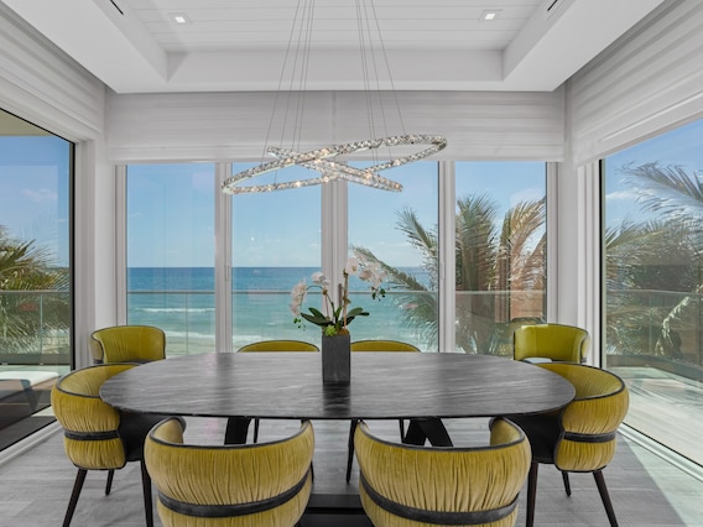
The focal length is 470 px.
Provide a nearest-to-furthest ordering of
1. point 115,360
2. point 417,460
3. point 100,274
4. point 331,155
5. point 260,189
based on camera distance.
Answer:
point 417,460, point 331,155, point 260,189, point 115,360, point 100,274

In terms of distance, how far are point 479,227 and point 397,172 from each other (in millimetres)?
914

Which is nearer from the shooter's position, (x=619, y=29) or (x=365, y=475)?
(x=365, y=475)

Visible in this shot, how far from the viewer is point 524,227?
4.46 meters

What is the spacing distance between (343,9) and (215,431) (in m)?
3.02

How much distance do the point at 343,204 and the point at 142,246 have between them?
1.94 meters

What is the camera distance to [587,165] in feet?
13.3

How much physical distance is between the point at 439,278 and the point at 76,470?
10.3 feet

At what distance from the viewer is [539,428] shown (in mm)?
2200

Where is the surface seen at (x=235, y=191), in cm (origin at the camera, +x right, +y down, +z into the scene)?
(-69, -43, 281)

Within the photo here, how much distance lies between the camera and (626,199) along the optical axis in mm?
3658

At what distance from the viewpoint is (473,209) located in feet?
14.6

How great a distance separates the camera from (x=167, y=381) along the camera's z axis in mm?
2055

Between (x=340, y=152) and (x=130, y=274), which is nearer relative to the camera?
(x=340, y=152)

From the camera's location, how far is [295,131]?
13.6 feet

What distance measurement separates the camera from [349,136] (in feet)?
13.7

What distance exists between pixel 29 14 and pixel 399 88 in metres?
2.56

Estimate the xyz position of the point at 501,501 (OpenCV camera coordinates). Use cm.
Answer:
(45, 72, 144)

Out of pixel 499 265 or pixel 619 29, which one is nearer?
pixel 619 29

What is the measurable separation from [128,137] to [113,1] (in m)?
1.53

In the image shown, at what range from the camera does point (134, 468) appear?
2.78m

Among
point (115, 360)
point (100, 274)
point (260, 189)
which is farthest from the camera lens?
point (100, 274)

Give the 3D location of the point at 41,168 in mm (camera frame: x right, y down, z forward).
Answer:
(-2318, -707, 3469)
